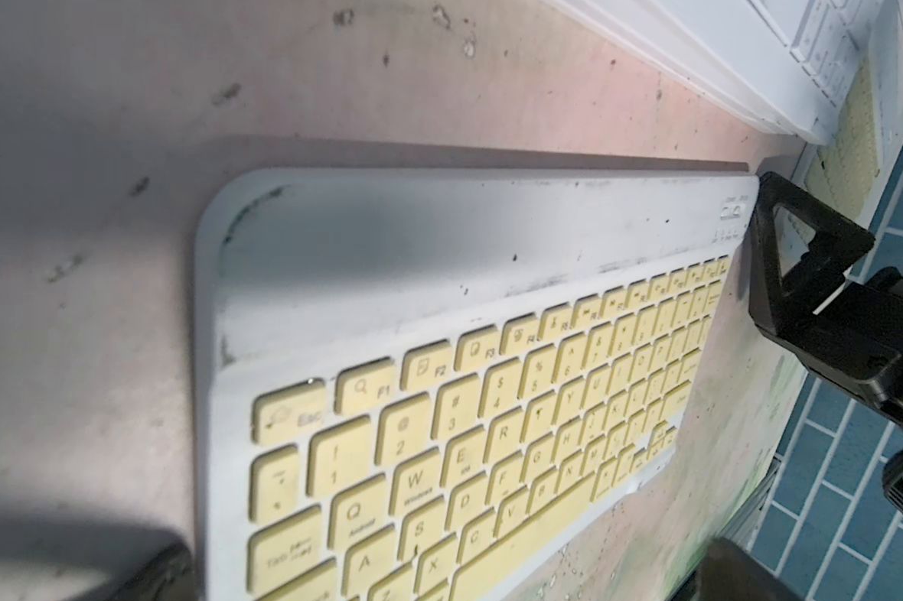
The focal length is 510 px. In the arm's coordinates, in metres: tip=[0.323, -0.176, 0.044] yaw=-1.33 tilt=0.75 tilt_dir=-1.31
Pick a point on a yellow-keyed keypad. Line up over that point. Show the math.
Yellow-keyed keypad: at (425, 466)
Going straight down, the gripper lands at: (372, 465)
Error right in the image ≈ 0.015 m
Error up in the image ≈ -0.011 m
Image right, in the arm's axes = (cos(yaw), sin(yaw)) = (cos(-1.33), sin(-1.33)) = (0.238, -0.971)
Image up, in the arm's axes = (-sin(yaw), cos(yaw)) = (0.971, 0.238)
Move = error right × image right + error up × image up = 0.015 × (0.238, -0.971) + (-0.011) × (0.971, 0.238) = (-0.007, -0.017) m
Target = tip + move = (0.323, -0.176) + (-0.007, -0.017) = (0.316, -0.193) m
Distance to move = √((-0.007)² + (-0.017)²) = 0.018 m
Lined up already (within 0.02 m)? 0.018 < 0.02, so yes
